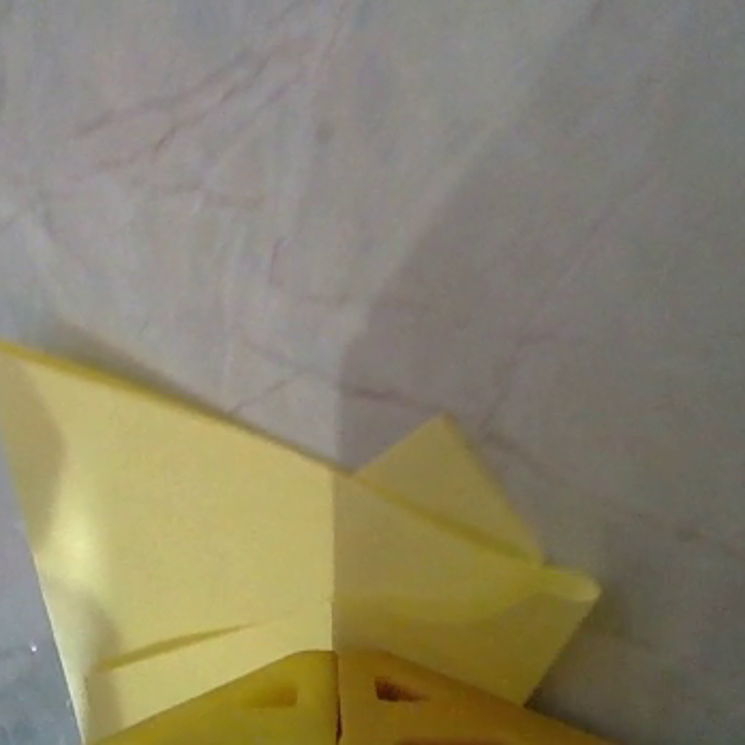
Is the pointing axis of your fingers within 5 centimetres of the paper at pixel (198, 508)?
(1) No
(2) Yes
2
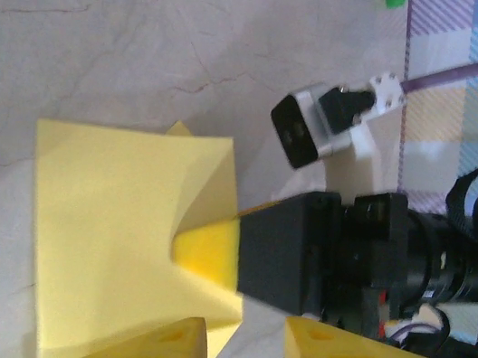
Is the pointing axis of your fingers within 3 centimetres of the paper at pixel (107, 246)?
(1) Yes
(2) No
2
